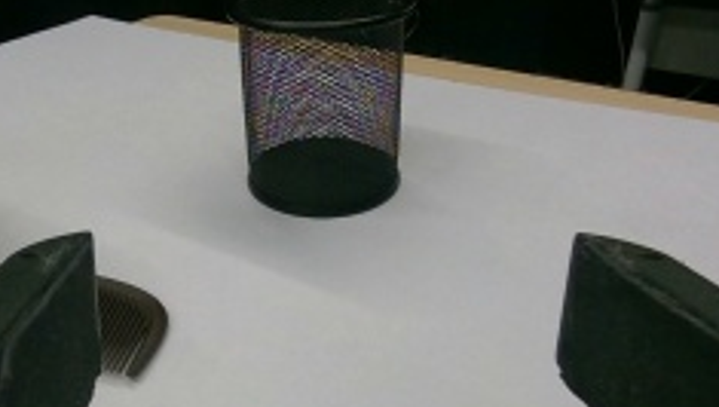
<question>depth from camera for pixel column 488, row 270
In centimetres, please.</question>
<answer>Around 30.3 centimetres.</answer>
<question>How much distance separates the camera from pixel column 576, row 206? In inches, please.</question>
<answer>Around 13.8 inches.</answer>
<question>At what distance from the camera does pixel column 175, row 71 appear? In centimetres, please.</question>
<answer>Around 52.2 centimetres.</answer>
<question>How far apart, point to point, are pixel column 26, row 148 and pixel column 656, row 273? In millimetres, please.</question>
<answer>Around 404 millimetres.</answer>
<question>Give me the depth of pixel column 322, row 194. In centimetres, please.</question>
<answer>Around 33.2 centimetres.</answer>
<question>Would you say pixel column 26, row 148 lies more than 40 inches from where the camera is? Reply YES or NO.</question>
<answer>NO.</answer>
